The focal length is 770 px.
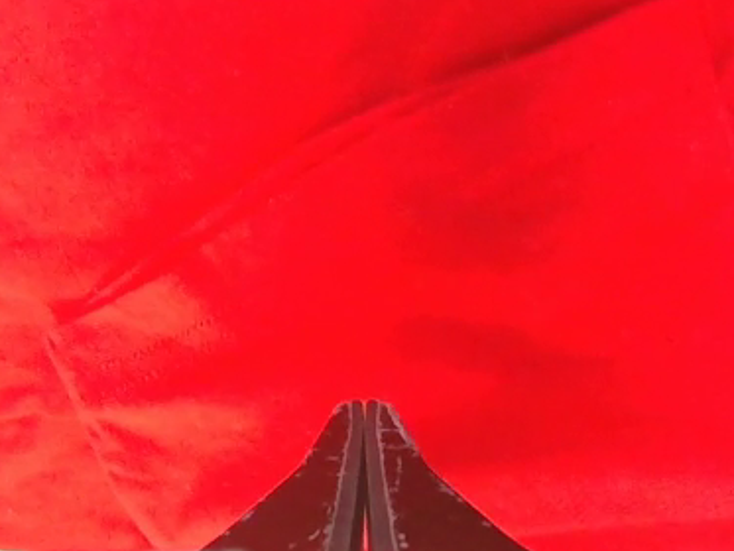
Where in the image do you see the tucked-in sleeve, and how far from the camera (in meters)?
[487, 302], 0.159 meters

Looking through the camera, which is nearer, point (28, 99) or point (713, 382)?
point (713, 382)

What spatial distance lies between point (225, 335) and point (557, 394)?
3.01 inches

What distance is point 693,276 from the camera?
0.471ft

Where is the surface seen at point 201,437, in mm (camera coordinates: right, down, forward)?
(-41, 40, 188)

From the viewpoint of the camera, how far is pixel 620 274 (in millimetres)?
148

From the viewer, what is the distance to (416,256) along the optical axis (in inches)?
6.35

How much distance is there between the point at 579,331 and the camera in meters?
0.154

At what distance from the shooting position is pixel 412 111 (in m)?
0.150

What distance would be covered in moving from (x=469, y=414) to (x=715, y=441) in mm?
49

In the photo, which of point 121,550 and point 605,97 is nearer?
point 605,97

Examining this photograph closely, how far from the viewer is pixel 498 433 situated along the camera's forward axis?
0.530 ft

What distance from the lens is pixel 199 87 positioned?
6.30 inches

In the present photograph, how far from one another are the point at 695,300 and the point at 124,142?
4.85 inches

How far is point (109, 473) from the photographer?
0.199 m

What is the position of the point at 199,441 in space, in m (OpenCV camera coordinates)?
(-0.042, 0.041, 0.189)

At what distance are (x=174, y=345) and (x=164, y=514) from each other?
49mm

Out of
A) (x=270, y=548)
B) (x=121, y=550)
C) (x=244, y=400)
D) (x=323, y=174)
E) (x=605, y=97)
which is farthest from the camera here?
(x=121, y=550)
